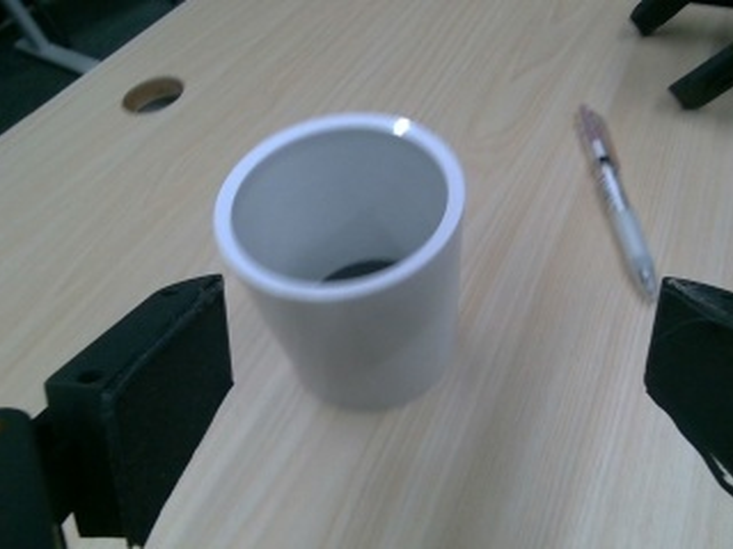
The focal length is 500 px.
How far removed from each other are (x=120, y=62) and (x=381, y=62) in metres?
0.23

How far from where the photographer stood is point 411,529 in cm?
19.2

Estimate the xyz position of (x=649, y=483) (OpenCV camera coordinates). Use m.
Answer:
(0.111, 0.083, 0.188)

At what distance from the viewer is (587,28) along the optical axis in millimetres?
382

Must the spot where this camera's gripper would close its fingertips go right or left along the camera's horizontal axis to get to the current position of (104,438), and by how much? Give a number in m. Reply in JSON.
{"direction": "left", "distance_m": 0.048}

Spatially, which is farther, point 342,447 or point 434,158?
point 342,447

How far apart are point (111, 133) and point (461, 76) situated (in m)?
0.26

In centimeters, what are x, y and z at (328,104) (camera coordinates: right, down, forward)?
(-2.7, -12.4, 36.4)

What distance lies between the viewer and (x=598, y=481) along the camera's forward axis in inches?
7.54

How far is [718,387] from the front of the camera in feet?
0.24

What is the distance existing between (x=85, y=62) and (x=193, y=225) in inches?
66.94

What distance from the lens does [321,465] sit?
21.1 cm

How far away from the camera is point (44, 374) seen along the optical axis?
10.14 inches

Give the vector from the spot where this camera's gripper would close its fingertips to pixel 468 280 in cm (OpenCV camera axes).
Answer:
(3.7, -0.5, 14.4)

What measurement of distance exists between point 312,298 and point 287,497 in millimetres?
102

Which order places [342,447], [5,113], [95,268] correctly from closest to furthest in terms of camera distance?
[342,447] < [95,268] < [5,113]

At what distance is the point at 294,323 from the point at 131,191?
0.23m

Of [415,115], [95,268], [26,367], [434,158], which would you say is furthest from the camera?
[415,115]

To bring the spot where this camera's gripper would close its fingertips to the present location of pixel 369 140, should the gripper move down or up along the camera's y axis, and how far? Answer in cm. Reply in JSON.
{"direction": "up", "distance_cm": 6.0}

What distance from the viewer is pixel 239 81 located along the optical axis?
0.40m

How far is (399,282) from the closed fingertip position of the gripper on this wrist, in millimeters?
38

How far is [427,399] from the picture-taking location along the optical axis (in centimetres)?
22.2

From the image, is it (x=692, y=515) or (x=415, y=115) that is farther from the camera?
(x=415, y=115)

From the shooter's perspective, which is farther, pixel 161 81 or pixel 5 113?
pixel 5 113

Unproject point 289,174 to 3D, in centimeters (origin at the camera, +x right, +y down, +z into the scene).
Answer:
(-3.0, -4.0, 20.0)

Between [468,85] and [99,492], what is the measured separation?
0.35 meters

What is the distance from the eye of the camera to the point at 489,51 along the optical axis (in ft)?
1.24
